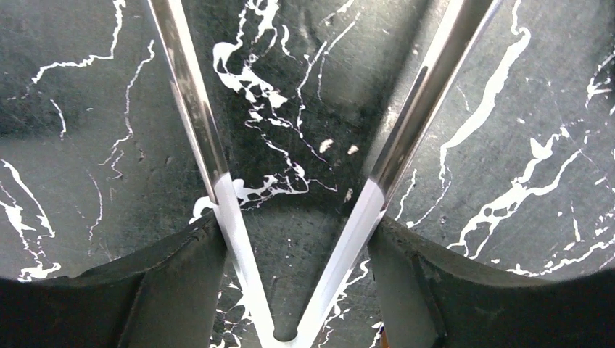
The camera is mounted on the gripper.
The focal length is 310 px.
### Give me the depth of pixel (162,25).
103 mm

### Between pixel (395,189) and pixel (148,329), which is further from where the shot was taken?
pixel (395,189)

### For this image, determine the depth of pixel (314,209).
150 mm

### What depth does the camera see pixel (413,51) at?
111 mm

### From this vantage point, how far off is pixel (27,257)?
164 mm

